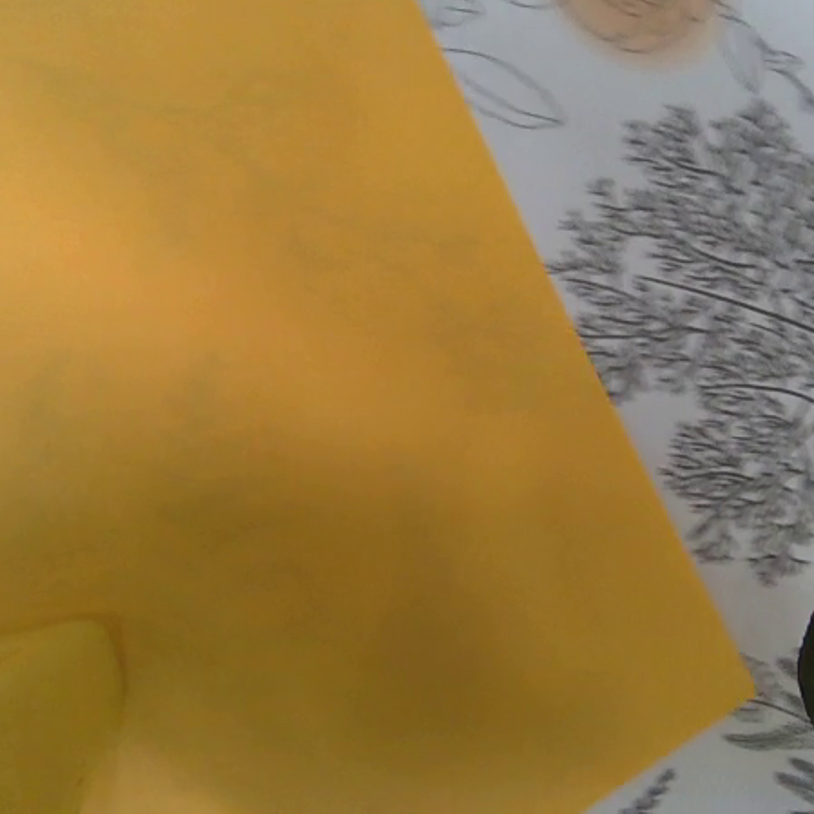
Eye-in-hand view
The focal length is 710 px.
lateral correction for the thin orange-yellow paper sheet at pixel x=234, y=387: left
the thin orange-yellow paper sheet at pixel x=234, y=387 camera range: 0.097 m
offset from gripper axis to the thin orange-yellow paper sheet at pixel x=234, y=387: 0.031 m to the left, then 0.029 m up
